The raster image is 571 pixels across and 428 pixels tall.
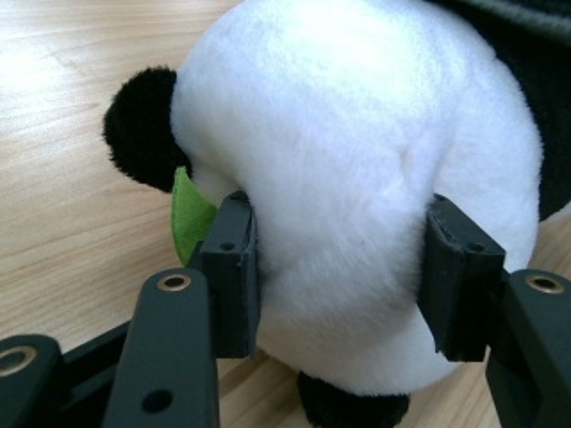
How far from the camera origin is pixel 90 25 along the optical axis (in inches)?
9.82

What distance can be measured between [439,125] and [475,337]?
0.149 ft

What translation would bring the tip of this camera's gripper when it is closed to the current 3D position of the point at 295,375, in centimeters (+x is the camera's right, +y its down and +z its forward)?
(-0.9, 5.8, 3.2)

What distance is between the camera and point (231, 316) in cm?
7.7

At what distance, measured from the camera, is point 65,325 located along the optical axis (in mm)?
133

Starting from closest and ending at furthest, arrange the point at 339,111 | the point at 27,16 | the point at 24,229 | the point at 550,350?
the point at 550,350
the point at 339,111
the point at 24,229
the point at 27,16

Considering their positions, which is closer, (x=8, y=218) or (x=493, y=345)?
(x=493, y=345)

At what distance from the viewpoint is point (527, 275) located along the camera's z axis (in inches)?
2.72

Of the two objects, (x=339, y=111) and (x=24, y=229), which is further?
(x=24, y=229)

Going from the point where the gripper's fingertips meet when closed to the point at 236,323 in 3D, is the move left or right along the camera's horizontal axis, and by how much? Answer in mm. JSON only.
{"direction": "left", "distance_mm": 22}

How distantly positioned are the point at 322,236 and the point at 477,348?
3.9cm

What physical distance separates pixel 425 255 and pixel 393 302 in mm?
13

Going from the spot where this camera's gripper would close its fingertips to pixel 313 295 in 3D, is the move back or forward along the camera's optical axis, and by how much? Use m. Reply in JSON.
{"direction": "back", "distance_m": 0.022}

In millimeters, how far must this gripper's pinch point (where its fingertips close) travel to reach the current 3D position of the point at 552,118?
73

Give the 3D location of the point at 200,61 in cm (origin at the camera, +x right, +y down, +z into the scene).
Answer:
(-2.0, -3.6, 9.3)

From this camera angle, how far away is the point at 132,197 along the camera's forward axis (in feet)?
0.57

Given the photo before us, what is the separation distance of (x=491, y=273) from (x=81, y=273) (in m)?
0.14

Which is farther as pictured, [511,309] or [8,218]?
[8,218]

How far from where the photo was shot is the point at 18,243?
0.482 ft

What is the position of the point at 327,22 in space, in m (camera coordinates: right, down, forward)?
(0.009, -0.043, 0.086)

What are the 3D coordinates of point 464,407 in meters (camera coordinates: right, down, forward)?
(0.072, 0.078, 0.153)

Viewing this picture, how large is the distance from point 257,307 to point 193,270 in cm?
2.1

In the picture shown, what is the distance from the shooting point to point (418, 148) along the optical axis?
8.3 centimetres

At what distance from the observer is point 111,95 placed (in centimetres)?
21.3

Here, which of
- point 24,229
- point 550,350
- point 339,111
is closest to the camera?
point 550,350

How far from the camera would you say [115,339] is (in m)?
0.07

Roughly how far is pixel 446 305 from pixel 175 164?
0.247ft
